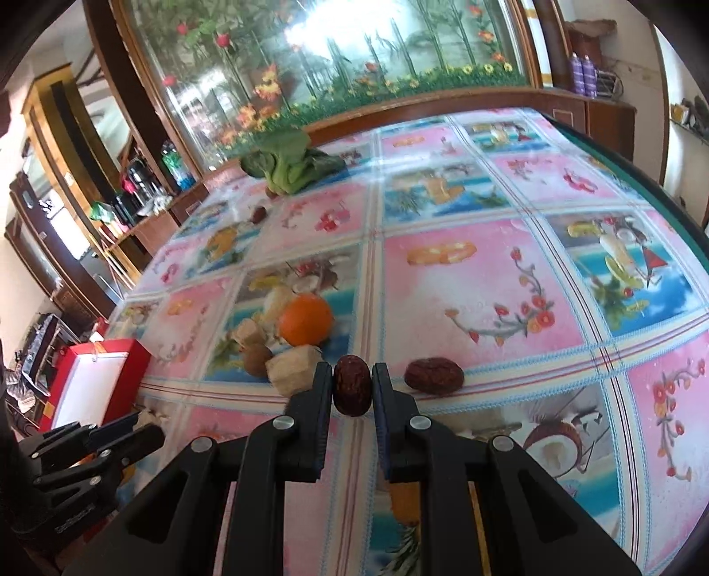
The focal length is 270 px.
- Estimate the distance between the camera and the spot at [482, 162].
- 11.1 inches.
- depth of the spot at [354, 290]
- 7.9 inches.
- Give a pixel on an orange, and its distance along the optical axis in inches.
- [307, 320], 6.3 inches
